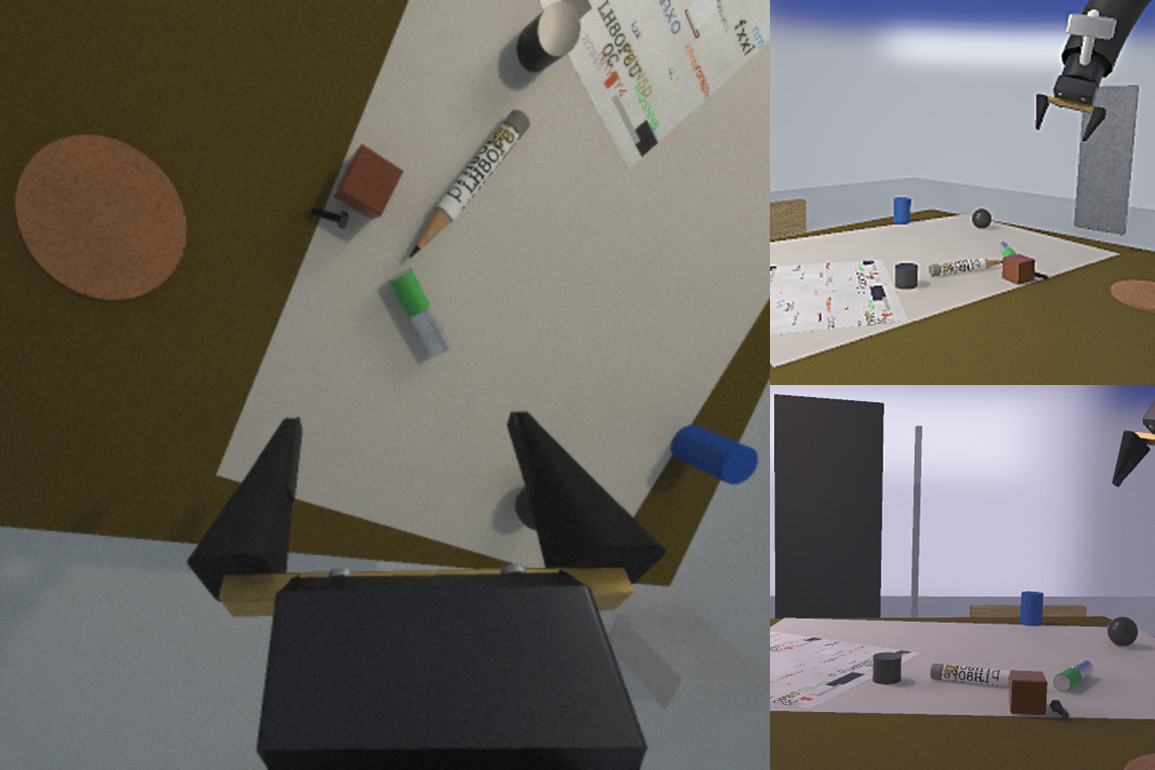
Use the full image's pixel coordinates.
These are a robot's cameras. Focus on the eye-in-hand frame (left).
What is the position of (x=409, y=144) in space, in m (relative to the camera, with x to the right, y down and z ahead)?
(0.016, -0.161, 0.296)

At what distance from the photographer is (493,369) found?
1.175 ft

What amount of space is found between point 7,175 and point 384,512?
1.132 feet

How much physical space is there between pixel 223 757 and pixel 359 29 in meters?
1.631

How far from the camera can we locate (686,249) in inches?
14.60

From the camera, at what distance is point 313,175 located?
0.286m

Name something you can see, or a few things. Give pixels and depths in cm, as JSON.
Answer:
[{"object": "coaster", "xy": [100, 217], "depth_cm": 25.9}, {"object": "cylinder", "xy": [549, 37], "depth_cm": 27.5}, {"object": "battery", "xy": [421, 312], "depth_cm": 31.1}, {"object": "marker", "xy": [476, 175], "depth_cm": 29.6}, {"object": "cube", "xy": [368, 183], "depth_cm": 26.7}, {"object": "bolt", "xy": [331, 215], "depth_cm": 28.9}]

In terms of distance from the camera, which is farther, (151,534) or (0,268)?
(151,534)

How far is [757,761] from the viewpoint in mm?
1843

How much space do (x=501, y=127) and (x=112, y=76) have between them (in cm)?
24.1

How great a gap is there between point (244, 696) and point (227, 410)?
120.2cm

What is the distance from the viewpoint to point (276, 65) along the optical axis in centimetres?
26.4

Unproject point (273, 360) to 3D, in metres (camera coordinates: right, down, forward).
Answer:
(-0.082, -0.018, 0.312)

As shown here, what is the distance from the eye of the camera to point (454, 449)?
37.0 centimetres

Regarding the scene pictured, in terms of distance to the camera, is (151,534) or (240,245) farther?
(151,534)

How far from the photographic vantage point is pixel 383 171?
0.878 ft

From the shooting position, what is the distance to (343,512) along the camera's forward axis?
1.185ft
